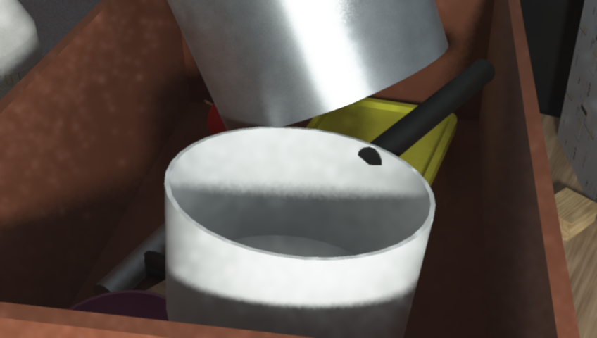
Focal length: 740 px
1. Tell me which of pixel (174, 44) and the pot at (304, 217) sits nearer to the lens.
pot at (304, 217)
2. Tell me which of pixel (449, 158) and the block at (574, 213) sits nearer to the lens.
block at (574, 213)
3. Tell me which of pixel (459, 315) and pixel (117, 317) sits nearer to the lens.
pixel (117, 317)
